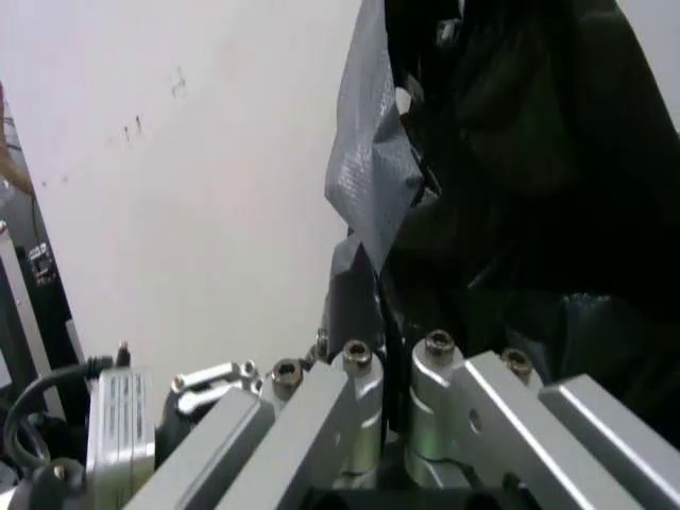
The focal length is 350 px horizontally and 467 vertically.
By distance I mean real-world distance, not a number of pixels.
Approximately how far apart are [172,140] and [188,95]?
56 millimetres

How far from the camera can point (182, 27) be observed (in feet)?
1.398

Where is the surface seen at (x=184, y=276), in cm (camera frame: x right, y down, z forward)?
(-22.2, 2.1, 50.1)

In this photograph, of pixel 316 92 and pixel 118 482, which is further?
pixel 316 92

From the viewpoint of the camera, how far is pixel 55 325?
103.7 centimetres

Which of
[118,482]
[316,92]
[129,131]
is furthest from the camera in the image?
[129,131]

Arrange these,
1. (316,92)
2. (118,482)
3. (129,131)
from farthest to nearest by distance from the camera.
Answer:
(129,131)
(316,92)
(118,482)

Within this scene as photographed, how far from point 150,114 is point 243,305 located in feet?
0.793

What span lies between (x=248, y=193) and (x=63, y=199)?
17.08 inches

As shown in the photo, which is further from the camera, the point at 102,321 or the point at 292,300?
the point at 102,321

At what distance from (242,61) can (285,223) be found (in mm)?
148

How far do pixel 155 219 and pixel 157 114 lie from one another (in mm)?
114

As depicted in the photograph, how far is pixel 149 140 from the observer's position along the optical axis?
487mm

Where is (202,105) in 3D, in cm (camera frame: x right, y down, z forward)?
(-17.0, -14.4, 43.3)

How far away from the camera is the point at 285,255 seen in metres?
0.411

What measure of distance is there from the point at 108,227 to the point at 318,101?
423 millimetres

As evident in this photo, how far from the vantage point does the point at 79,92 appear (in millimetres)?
542

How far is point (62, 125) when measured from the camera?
1.900 feet

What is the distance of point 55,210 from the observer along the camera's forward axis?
63.6 cm

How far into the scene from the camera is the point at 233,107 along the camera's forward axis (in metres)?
0.411

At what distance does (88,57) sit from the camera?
0.518 meters

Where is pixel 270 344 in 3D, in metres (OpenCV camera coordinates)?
(-0.086, 0.084, 0.446)
